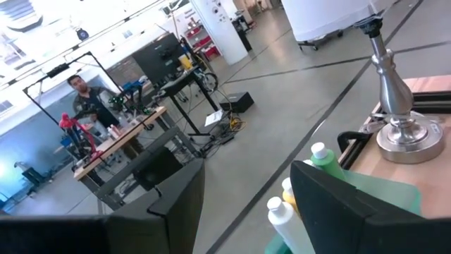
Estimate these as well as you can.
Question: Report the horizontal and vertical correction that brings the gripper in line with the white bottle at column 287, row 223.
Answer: 3.7 inches right; 9.3 inches down

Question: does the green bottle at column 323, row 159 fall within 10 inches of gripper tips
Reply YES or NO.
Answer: NO

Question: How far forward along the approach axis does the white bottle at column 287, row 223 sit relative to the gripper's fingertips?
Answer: ~8.8 inches

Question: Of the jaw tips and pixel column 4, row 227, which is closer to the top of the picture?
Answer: the jaw tips

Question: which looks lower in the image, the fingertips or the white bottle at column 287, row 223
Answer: the white bottle at column 287, row 223

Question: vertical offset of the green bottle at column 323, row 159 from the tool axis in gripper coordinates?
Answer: 6.3 inches down

